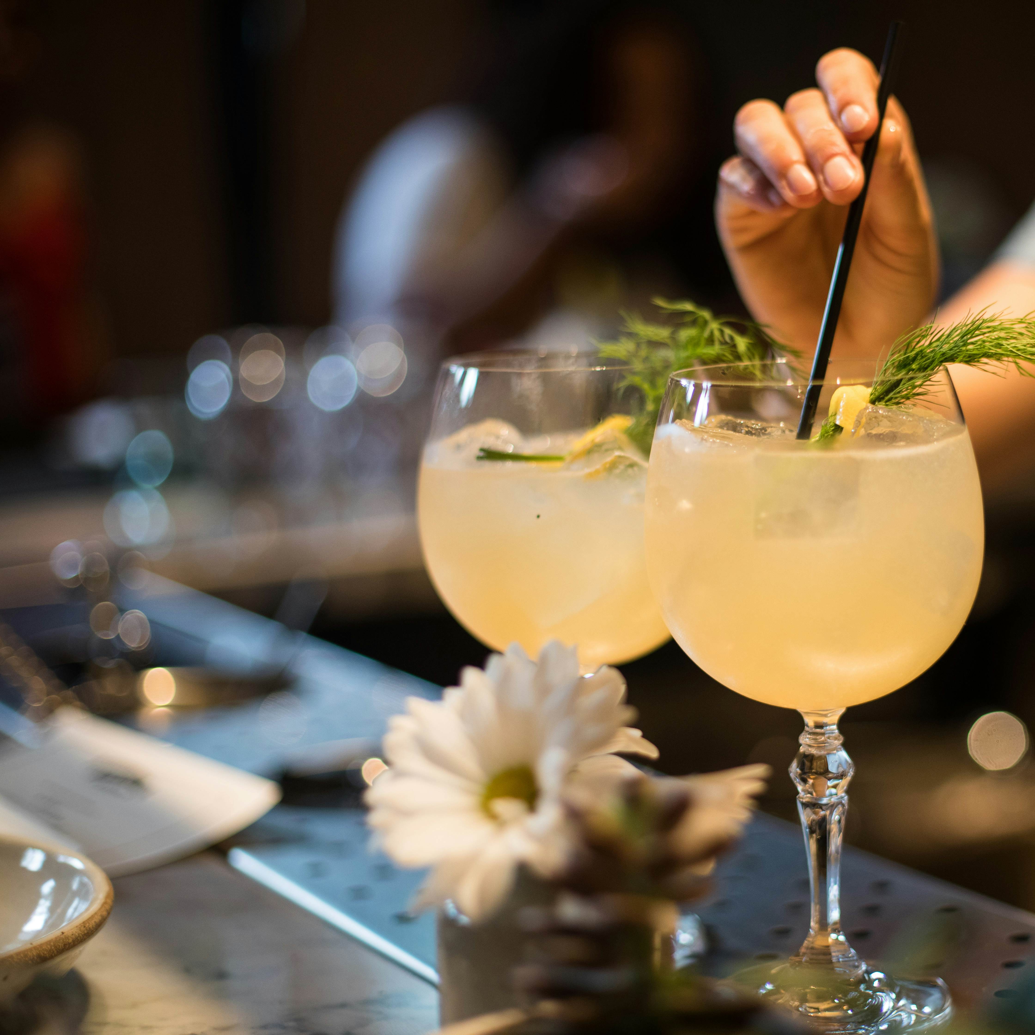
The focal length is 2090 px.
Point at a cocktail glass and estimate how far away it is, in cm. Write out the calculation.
Location: (537, 505)
Edge pixels: (500, 353), (584, 663)
Size in pixels = √((584 - 500)² + (663 - 353)²) = 321 px
Physical size ≈ 11.4 cm
Distance from the camera = focal length × physical size / size in pixels = 2090 × 11.4 / 321 = 74.2 cm
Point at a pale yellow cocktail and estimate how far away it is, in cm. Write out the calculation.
Location: (815, 554)
Edge pixels: (648, 554), (980, 551)
Size in pixels = √((980 - 648)² + (554 - 551)²) = 332 px
Physical size ≈ 10.1 cm
Distance from the camera = focal length × physical size / size in pixels = 2090 × 10.1 / 332 = 63.6 cm
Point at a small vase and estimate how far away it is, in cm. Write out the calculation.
Location: (517, 944)
Edge pixels: (436, 962), (697, 925)
Size in pixels = √((697 - 436)² + (962 - 925)²) = 264 px
Physical size ≈ 8.0 cm
Distance from the camera = focal length × physical size / size in pixels = 2090 × 8.0 / 264 = 63.3 cm
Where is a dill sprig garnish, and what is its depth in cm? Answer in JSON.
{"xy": [984, 354], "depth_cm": 63.9}
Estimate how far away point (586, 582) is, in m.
0.730
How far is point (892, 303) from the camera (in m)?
0.803
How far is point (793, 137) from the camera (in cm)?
71.7
